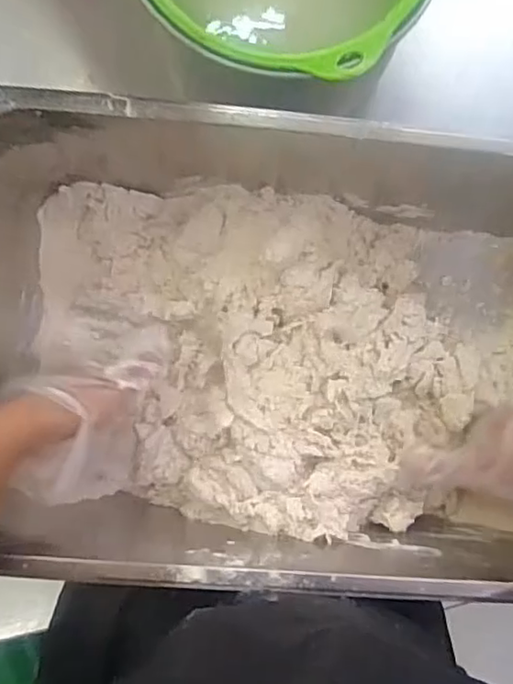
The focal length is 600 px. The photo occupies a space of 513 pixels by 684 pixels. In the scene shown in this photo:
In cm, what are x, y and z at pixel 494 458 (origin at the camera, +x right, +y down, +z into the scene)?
(18.2, 9.0, 44.1)

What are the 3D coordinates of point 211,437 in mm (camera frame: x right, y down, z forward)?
(-37, 84, 516)

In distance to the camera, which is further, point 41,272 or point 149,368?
point 41,272

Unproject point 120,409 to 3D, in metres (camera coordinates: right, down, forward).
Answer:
(-0.100, 0.053, 0.461)

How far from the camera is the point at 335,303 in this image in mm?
524

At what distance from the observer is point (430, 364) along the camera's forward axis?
1.650ft

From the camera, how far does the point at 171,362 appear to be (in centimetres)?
54.9

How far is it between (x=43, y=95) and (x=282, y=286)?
0.220 m

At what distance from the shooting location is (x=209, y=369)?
52.8cm

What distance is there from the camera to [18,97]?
0.437 meters

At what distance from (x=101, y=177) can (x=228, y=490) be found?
288 mm

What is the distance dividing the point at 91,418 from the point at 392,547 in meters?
0.253

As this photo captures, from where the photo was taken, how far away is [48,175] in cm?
54.4

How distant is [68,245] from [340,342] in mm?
254

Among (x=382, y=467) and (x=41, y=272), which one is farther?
(x=41, y=272)

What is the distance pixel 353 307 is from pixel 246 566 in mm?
234

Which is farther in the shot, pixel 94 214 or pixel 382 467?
pixel 94 214

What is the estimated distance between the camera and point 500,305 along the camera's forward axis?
22.05 inches

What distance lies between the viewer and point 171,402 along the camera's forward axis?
542 millimetres

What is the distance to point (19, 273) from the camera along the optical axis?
52.2 cm

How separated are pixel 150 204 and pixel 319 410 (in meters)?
0.236
